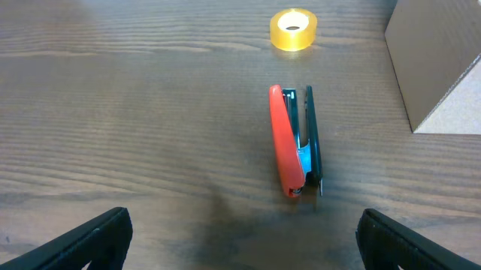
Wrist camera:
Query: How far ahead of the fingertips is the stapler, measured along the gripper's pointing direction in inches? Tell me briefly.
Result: 3.3 inches ahead.
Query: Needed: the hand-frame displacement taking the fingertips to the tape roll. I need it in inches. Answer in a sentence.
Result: Shift 2.4 inches to the right, 2.6 inches up and 9.2 inches forward.
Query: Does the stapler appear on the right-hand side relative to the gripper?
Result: Yes
